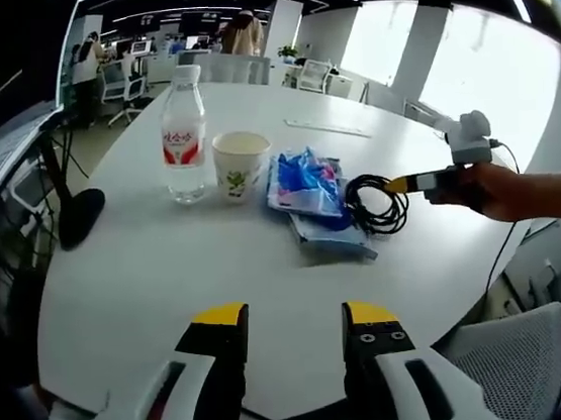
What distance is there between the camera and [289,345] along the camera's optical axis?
0.164 meters

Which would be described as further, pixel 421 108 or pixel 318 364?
pixel 421 108

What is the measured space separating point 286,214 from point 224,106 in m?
0.493

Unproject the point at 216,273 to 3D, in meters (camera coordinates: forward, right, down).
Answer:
(0.209, -0.067, 0.065)

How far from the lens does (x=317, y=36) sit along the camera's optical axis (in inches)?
165.09

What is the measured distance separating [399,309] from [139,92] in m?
3.153

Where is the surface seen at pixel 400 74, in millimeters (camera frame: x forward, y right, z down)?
(2441, 1830, -2142)

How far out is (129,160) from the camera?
32.6 cm

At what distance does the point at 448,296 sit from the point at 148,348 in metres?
0.371

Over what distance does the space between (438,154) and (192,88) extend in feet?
3.274

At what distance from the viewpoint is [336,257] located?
25.0 centimetres

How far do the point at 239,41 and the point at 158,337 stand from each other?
2.851m

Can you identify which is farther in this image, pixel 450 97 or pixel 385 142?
pixel 450 97

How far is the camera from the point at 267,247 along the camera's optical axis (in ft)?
0.806

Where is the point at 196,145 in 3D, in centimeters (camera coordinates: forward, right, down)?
(22.2, -9.6, -7.2)

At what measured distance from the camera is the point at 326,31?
385.7 centimetres

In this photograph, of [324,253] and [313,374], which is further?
[324,253]

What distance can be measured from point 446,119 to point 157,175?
2983 millimetres

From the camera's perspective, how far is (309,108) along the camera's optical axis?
0.744 metres

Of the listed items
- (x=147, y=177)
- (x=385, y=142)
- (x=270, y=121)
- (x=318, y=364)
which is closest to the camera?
(x=318, y=364)

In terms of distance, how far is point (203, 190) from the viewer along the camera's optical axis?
0.287 metres

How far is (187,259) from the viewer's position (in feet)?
0.699

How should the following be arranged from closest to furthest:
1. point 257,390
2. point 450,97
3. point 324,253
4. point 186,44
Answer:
point 257,390 < point 324,253 < point 450,97 < point 186,44
